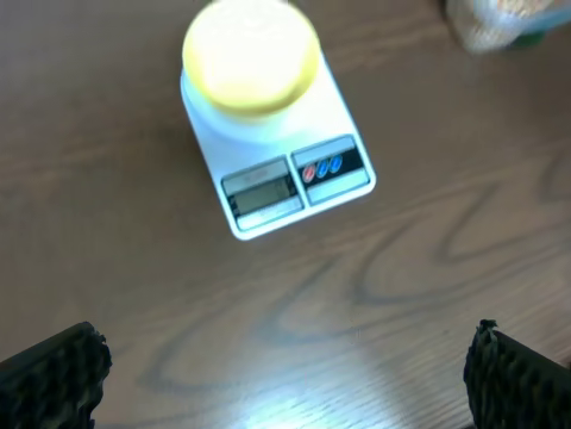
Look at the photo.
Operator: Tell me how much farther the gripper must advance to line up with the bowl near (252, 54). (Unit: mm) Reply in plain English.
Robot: To be level with the bowl near (252, 54), the gripper must still advance 331mm.
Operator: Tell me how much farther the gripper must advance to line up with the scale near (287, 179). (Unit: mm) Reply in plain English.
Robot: To be level with the scale near (287, 179), the gripper must still advance 283mm.
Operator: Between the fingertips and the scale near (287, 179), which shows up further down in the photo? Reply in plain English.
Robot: In the photo, the fingertips appear further down.
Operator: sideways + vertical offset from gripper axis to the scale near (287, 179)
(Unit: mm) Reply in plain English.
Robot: The alignment correction needed for the scale near (287, 179) in the gripper's frame is 4mm to the left and 63mm down.
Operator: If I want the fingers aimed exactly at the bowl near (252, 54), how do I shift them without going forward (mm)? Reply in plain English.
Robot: In the plane perpendicular to the gripper's axis, the tool must move to align with the bowl near (252, 54) by 37mm to the left and 47mm up.
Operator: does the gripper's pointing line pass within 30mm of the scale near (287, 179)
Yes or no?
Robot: No.
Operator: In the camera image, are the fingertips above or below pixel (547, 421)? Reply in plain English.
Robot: The fingertips appear above pixel (547, 421) in the camera image.
